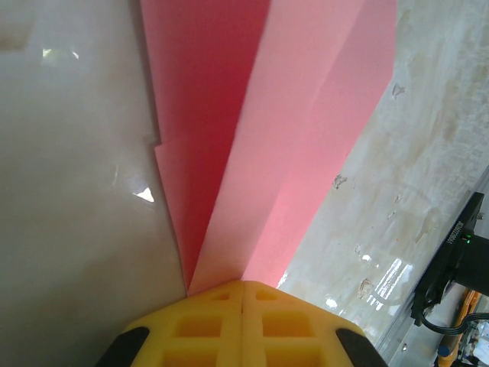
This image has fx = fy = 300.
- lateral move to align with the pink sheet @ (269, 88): right by 7 millimeters
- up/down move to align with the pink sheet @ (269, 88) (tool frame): up by 61 millimeters
